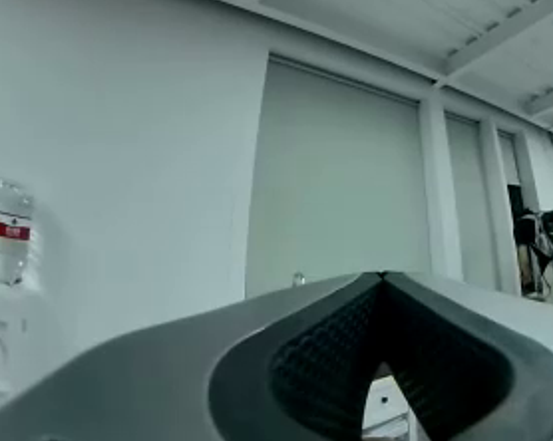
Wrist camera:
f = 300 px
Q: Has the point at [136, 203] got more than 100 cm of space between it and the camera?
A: Yes
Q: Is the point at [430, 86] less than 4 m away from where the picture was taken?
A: Yes
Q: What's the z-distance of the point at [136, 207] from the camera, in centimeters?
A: 159.5
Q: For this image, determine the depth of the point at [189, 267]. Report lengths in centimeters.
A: 165.8
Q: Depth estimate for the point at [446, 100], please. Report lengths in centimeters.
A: 239.9
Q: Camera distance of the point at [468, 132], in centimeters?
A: 268.8
